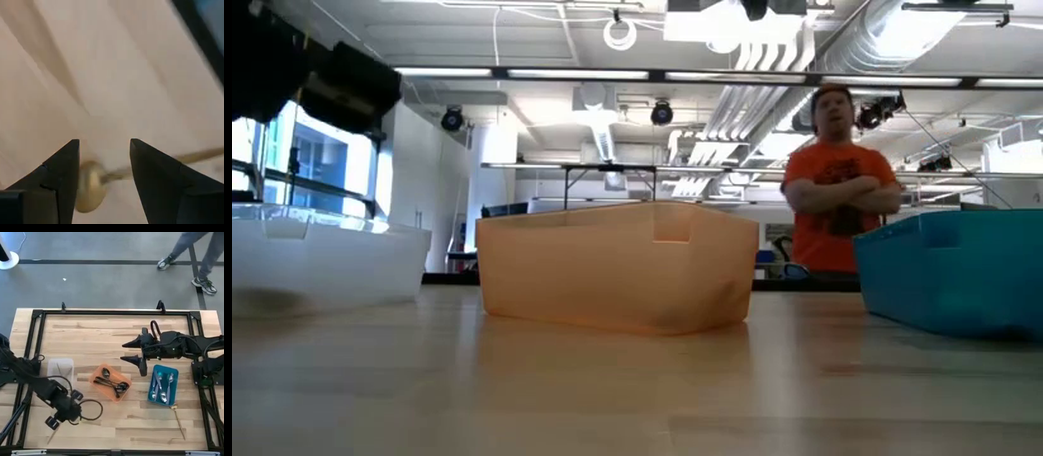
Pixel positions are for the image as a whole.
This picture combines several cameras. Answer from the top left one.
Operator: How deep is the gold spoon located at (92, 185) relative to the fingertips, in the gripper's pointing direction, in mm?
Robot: About 50 millimetres, forward only.
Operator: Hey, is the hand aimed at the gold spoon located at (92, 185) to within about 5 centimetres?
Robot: no
